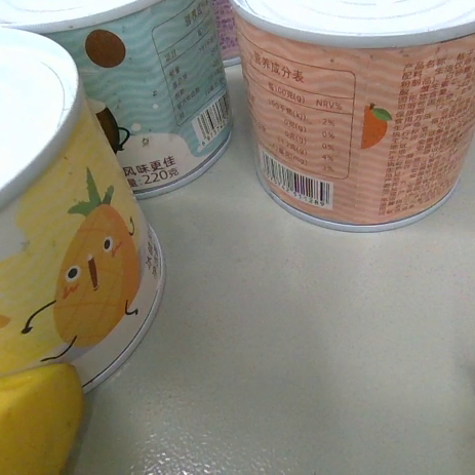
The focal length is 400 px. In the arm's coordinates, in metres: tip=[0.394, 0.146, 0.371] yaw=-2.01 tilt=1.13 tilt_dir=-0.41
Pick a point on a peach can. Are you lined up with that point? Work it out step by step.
Peach can: pixel (365, 106)
Where the gripper would land, going straight down: (282, 390)
Gap right in the image ≈ 0.023 m
Gap up in the image ≈ 0.047 m
Image right, in the arm's axes = (cos(yaw), sin(yaw)) = (cos(-2.01), sin(-2.01)) = (-0.425, -0.905)
Image up, in the arm's axes = (-sin(yaw), cos(yaw)) = (0.905, -0.425)
Move = gap right × image right + gap up × image up = 0.023 × (-0.425, -0.905) + 0.047 × (0.905, -0.425) = (0.033, -0.041) m
New position = tip + move = (0.394, 0.146) + (0.033, -0.041) = (0.427, 0.105) m
Distance to move = √(0.033² + (-0.041)²) = 0.053 m
Lined up (within 0.02 m)? 0.053 ≥ 0.02, so no
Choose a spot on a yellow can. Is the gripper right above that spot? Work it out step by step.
Yellow can: pixel (37, 208)
Where the gripper would land, going straight down: (282, 390)
Gap right in the image ≈ -0.038 m
Gap up in the image ≈ 0.014 m
Image right, in the arm's axes = (cos(yaw), sin(yaw)) = (cos(-2.01), sin(-2.01)) = (-0.425, -0.905)
Image up, in the arm's axes = (-sin(yaw), cos(yaw)) = (0.905, -0.425)
Move = gap right × image right + gap up × image up = -0.038 × (-0.425, -0.905) + 0.014 × (0.905, -0.425) = (0.029, 0.028) m
New position = tip + move = (0.394, 0.146) + (0.029, 0.028) = (0.423, 0.174) m
Distance to move = √(0.029² + 0.028²) = 0.040 m
Lined up (within 0.02 m)? 0.040 ≥ 0.02, so no
